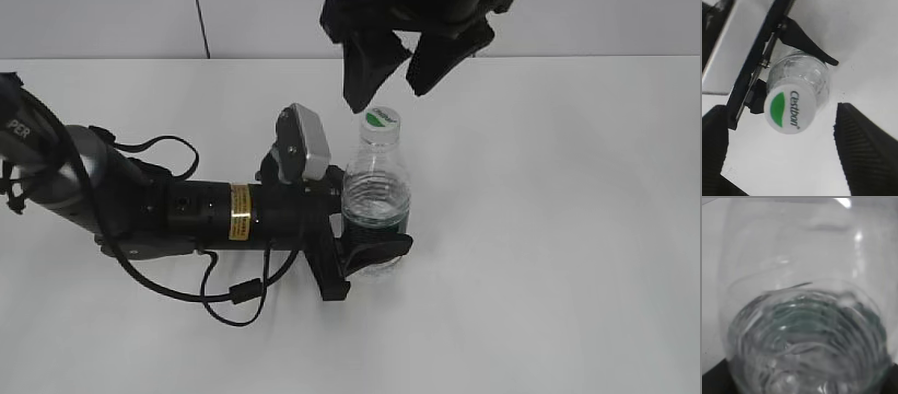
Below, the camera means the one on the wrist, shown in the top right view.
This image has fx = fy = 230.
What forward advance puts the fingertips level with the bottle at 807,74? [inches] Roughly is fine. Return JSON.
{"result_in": 3}

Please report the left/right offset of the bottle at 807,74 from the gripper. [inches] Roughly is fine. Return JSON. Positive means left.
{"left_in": -1}

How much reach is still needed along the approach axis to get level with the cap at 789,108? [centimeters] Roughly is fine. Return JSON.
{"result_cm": 2}

